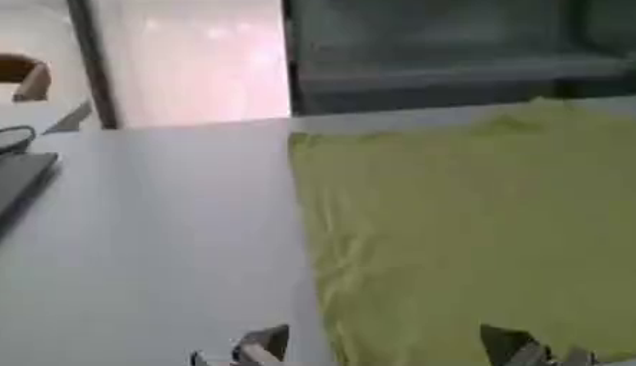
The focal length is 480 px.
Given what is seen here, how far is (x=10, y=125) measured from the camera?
74.2 cm

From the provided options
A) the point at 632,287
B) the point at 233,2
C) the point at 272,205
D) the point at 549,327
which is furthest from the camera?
the point at 233,2

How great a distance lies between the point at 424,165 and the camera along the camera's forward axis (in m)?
0.509

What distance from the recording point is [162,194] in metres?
0.487

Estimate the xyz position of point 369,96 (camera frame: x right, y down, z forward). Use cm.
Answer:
(17.3, -28.1, 157.5)

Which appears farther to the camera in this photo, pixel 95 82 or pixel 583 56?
pixel 95 82

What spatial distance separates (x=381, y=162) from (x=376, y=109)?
1.115 meters

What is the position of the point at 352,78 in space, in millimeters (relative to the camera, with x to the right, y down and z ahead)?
(90, -262, 1212)

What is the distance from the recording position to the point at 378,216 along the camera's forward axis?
41.3 centimetres

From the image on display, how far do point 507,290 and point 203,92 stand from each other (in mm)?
1650

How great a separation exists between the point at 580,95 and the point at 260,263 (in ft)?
5.266

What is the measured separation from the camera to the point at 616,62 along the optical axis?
4.105ft

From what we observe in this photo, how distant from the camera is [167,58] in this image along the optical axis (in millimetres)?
1767

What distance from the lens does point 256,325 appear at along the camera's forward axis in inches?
11.65

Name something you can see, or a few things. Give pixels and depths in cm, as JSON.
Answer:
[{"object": "T-shirt", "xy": [543, 236], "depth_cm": 36.5}]

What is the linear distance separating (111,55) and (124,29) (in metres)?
0.107

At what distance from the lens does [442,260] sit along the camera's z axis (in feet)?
1.127

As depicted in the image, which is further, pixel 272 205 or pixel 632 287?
pixel 272 205
